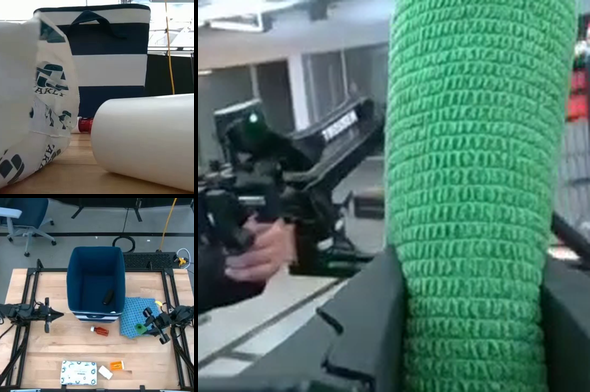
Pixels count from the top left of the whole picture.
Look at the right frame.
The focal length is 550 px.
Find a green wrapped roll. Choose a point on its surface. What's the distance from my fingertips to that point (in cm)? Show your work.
Where the fingertips would meet: pixel (457, 265), depth ≈ 10.9 cm
Green wrapped roll: pixel (473, 187), depth ≈ 8.9 cm
Forward = object depth − fingertip depth = 8.9 − 10.9 = -2.0 cm
Right of the fingertips ≈ 0.1 cm
Down from the fingertips ≈ -1.6 cm
Distance = √(forward² + right² + down²) = √((-2.0)² + 0.1² + (-1.6)²) = 2.6 cm
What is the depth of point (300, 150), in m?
0.830
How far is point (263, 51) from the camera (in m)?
5.278
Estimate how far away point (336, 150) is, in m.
0.922
